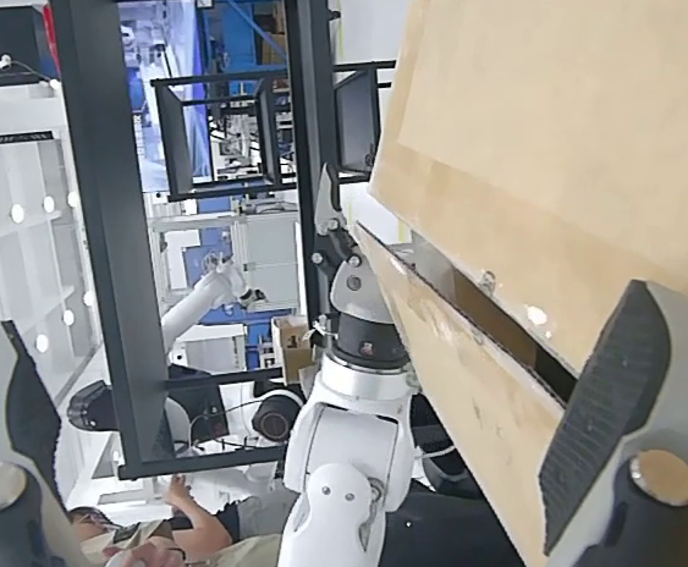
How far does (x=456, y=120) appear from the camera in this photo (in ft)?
0.723

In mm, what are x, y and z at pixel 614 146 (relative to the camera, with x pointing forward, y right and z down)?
(130, 60, -29)

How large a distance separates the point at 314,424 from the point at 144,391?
1.832 feet

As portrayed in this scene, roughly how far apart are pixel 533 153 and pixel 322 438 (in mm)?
360

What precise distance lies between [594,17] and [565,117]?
2.5cm

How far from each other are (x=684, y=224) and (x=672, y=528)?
0.060 m

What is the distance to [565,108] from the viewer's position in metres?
0.148

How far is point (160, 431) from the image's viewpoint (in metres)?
1.092

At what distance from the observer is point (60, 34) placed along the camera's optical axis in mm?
754

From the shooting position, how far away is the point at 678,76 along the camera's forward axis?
11.1 centimetres

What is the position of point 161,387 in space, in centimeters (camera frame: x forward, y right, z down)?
(108.4, -33.2, 20.3)

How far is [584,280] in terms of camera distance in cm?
13.7

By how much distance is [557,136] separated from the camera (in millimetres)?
151

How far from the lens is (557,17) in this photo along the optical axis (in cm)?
15.4

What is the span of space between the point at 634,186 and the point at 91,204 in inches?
31.45

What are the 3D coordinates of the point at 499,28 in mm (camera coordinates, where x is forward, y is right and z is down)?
(189, 50, -81)

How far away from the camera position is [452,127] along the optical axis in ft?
0.737
